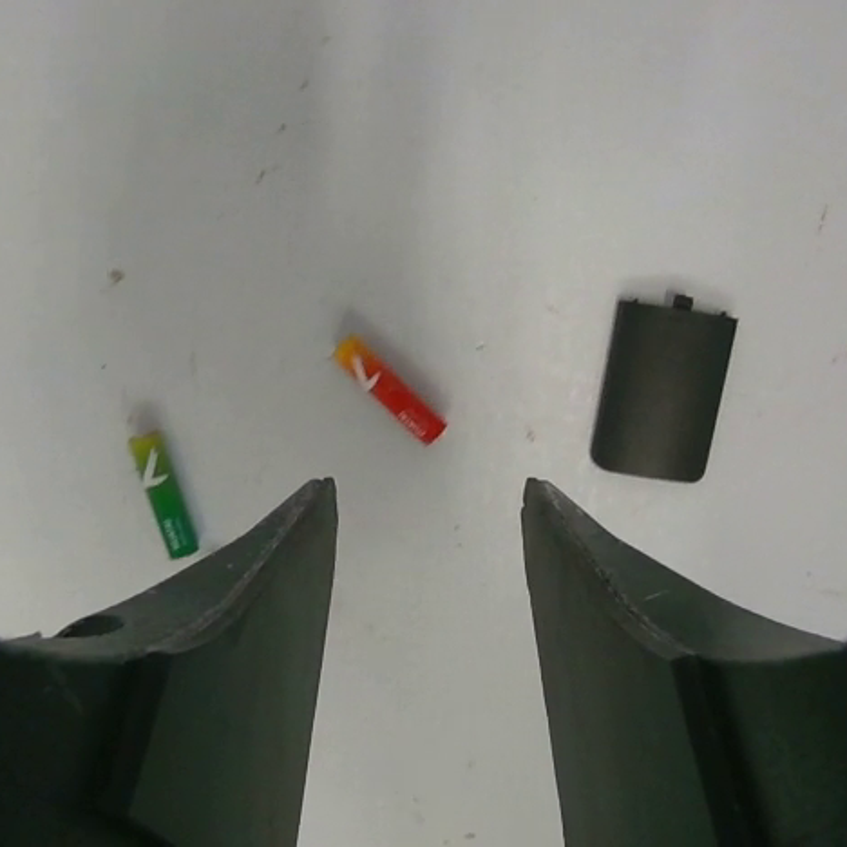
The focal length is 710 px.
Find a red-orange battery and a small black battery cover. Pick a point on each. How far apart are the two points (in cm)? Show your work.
Red-orange battery: pixel (355, 357), depth ≈ 22.2 cm
Small black battery cover: pixel (668, 359), depth ≈ 22.6 cm
Difference across the image ≈ 10.0 cm
Depth difference = 22.6 − 22.2 = 0.4 cm
Total distance = √(difference across the image² + depth difference²) = √(10.0² + 0.4²) = 10.0 cm
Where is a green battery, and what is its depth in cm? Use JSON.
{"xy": [154, 466], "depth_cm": 22.8}
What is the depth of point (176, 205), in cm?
22.3
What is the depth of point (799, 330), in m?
0.230
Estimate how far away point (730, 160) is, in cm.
22.2
